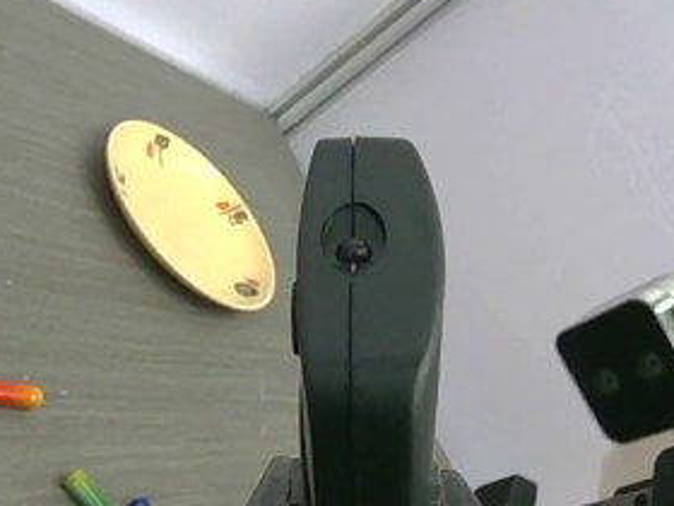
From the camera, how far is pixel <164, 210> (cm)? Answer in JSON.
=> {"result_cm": 65.1}
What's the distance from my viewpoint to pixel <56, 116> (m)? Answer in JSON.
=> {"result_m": 0.622}
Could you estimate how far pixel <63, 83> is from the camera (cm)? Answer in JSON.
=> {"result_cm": 65.4}
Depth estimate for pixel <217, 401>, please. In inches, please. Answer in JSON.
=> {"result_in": 22.3}
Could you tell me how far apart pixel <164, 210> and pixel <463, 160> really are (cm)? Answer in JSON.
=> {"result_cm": 33.6}
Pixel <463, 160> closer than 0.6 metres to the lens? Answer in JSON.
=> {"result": false}
